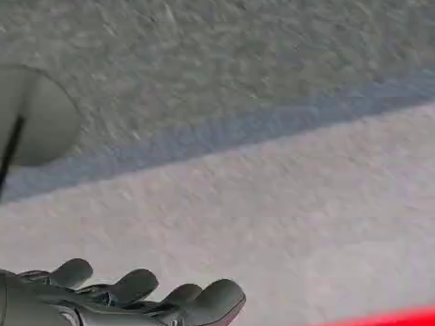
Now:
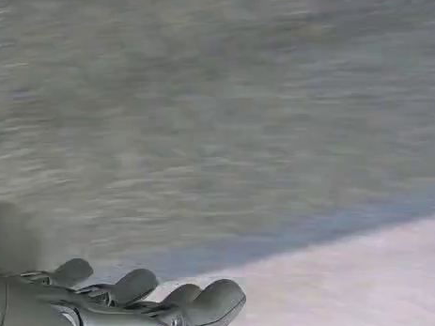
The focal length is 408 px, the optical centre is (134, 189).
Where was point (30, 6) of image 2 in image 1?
out of view
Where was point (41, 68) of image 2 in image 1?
out of view
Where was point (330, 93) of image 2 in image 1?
out of view
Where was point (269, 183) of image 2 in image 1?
[322, 43]
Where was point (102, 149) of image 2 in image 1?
[141, 3]
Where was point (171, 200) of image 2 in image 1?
[213, 62]
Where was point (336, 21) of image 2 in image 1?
out of view
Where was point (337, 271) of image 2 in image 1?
[385, 144]
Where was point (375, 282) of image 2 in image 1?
[424, 157]
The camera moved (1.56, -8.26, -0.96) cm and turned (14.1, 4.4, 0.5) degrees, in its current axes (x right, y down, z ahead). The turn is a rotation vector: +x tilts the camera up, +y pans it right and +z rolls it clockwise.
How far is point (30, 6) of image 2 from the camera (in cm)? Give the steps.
Same point in image 1: out of view, so can't triangulate
Depth ≈ 79.1 cm
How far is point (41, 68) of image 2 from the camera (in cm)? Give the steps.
Same point in image 1: out of view, so can't triangulate
Depth ≈ 84.5 cm
